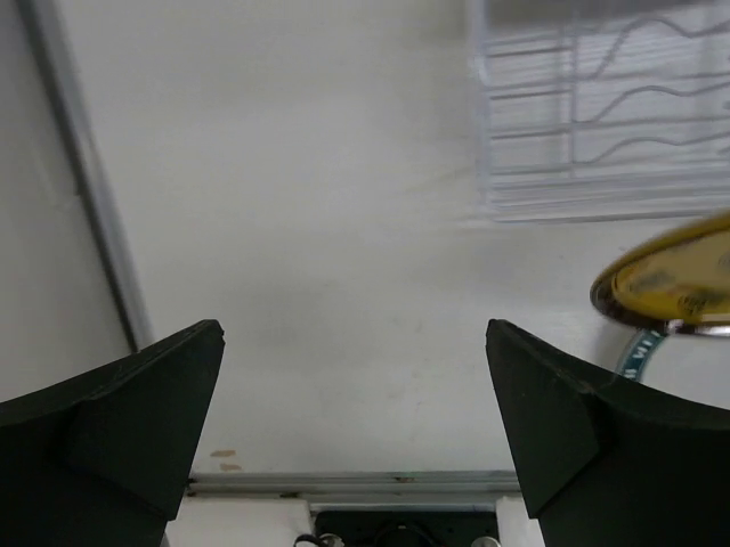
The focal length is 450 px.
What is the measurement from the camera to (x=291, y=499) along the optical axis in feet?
1.64

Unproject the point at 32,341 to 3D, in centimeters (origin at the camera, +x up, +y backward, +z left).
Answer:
(-6.0, -43.4, 33.0)

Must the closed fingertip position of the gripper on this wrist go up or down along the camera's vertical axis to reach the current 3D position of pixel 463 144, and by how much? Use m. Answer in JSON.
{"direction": "up", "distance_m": 0.129}

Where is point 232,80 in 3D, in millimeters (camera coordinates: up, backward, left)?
(175, -388, 119)

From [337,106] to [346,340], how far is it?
0.21 metres

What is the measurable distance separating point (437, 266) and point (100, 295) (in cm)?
39.6

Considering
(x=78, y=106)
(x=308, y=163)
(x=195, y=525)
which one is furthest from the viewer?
(x=195, y=525)

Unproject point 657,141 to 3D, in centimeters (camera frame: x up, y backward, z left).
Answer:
(10.8, -34.4, -22.5)

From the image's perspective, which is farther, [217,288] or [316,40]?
[217,288]

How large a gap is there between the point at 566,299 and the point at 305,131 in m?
0.27

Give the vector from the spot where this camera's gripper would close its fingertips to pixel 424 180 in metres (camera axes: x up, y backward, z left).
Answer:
(0.101, -0.234, -0.054)

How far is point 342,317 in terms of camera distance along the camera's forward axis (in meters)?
0.43

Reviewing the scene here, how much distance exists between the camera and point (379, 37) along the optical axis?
358mm

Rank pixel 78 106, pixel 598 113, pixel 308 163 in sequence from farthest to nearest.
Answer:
pixel 78 106 → pixel 308 163 → pixel 598 113

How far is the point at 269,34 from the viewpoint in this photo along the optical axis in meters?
0.37

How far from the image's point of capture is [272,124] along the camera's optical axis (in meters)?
0.39

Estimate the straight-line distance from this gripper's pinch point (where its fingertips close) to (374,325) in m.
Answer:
0.28

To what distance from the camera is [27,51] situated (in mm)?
457

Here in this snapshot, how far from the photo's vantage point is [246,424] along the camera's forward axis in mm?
486

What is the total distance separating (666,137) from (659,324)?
0.19 meters

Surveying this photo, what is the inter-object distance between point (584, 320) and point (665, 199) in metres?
0.12

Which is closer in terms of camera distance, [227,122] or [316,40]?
[316,40]

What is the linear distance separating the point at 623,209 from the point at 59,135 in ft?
1.85

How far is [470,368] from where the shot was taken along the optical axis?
42.2 centimetres

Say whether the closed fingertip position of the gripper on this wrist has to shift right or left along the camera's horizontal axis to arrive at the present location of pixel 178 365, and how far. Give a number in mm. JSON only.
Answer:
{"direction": "left", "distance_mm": 44}

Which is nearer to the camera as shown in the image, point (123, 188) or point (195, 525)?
point (123, 188)

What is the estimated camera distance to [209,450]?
506 millimetres
